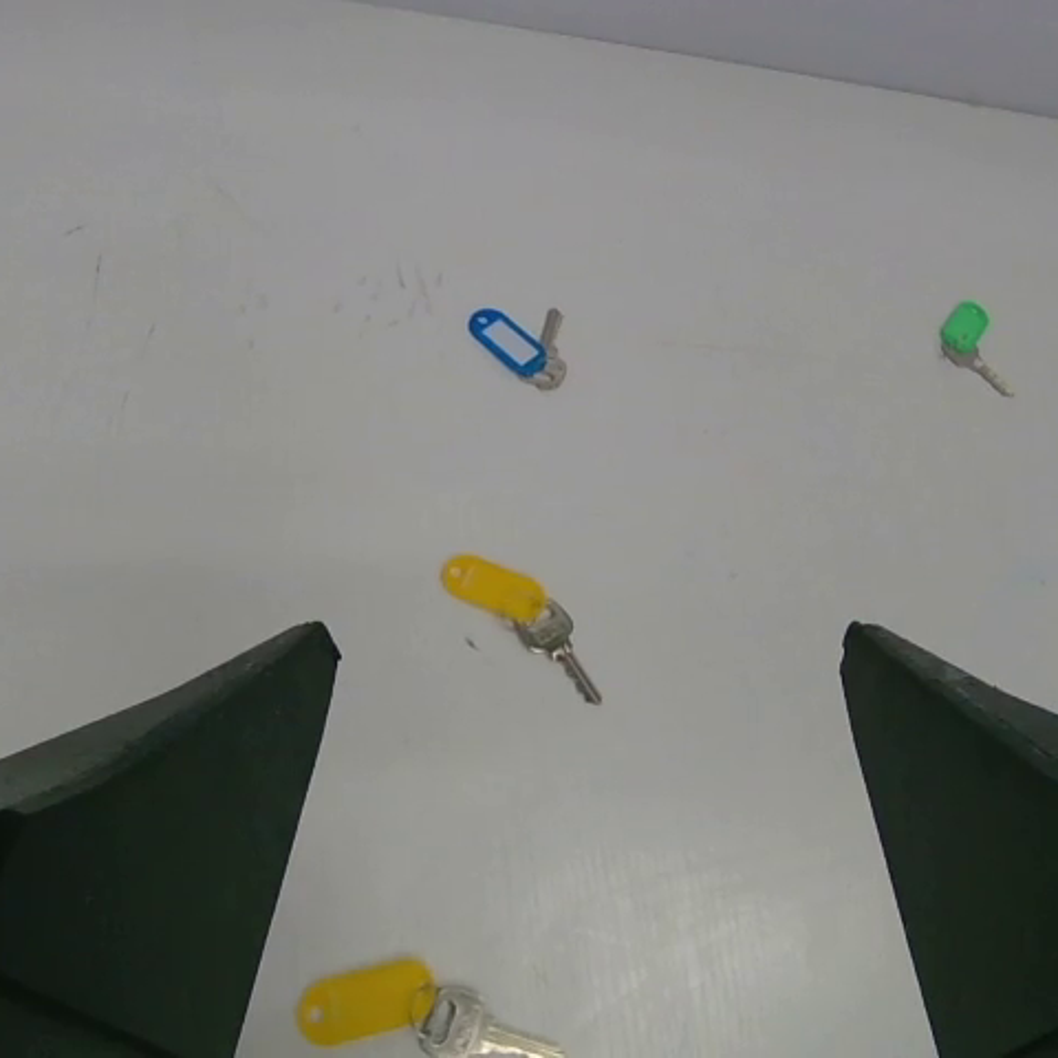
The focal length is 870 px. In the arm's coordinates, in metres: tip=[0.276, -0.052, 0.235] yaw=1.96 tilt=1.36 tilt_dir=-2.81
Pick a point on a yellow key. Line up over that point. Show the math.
Yellow key: at (347, 1008)
Going straight down, the gripper lands at: (459, 834)
Gap right in the picture: about -0.036 m
Gap up in the picture: about -0.062 m
Picture right, in the arm's axes = (cos(yaw), sin(yaw)) = (cos(1.96), sin(1.96)) = (-0.379, 0.925)
Picture up, in the arm's axes = (-sin(yaw), cos(yaw)) = (-0.925, -0.379)
Move = gap right * picture right + gap up * picture up = -0.036 * (-0.379, 0.925) + (-0.062) * (-0.925, -0.379) = (0.071, -0.010) m
Target = tip + move = (0.276, -0.052) + (0.071, -0.010) = (0.347, -0.062) m
Length of the move = sqrt(0.071^2 + (-0.010)^2) = 0.072 m
Lined up before moving (within 0.02 m)? 0.072 >= 0.02, so no
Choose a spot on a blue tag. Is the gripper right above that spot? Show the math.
Blue tag: at (492, 329)
Going straight down, the gripper lands at: (459, 834)
Gap right in the picture: about 0.001 m
Gap up in the picture: about 0.252 m
Picture right, in the arm's axes = (cos(yaw), sin(yaw)) = (cos(1.96), sin(1.96)) = (-0.379, 0.925)
Picture up, in the arm's axes = (-sin(yaw), cos(yaw)) = (-0.925, -0.379)
Move = gap right * picture right + gap up * picture up = 0.001 * (-0.379, 0.925) + 0.252 * (-0.925, -0.379) = (-0.233, -0.095) m
Target = tip + move = (0.276, -0.052) + (-0.233, -0.095) = (0.043, -0.147) m
Length of the move = sqrt((-0.233)^2 + (-0.095)^2) = 0.252 m
Lined up (within 0.02 m)? 0.252 >= 0.02, so no
